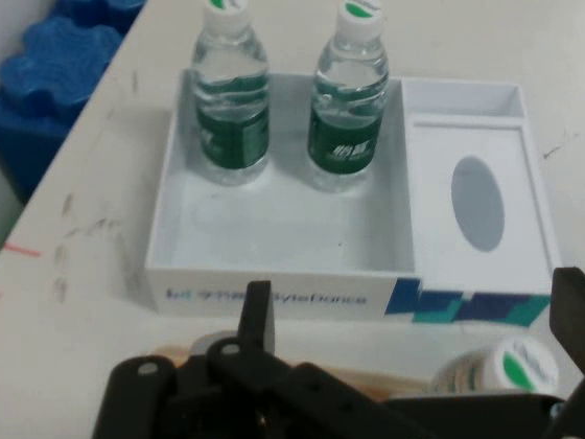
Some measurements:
Operator: what is distance of pixel [68, 395] to the camera
Robot: about 47.4 centimetres
Operator: what is distance of pixel [447, 412] to the camera
Robot: about 11.4 centimetres
Operator: what is distance of pixel [311, 148] to the camera
Robot: about 54.4 centimetres
Operator: what is distance of pixel [160, 151] to the camera
Robot: about 60.2 centimetres
Operator: what is distance of pixel [458, 376] to the camera
Robot: about 33.8 centimetres
Operator: what is distance of pixel [331, 254] to the camera
Robot: about 54.2 centimetres
